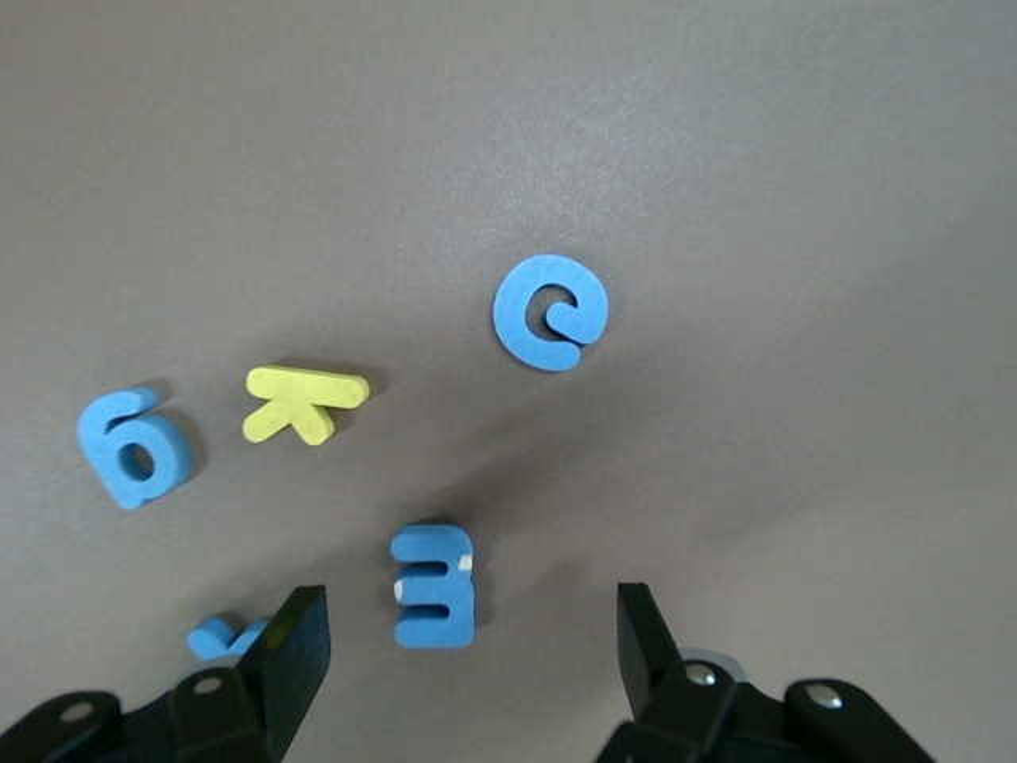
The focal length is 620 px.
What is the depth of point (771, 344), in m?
0.180
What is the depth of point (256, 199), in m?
0.173
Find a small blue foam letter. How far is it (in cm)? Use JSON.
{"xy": [433, 587], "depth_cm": 18.4}
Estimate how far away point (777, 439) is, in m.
0.184
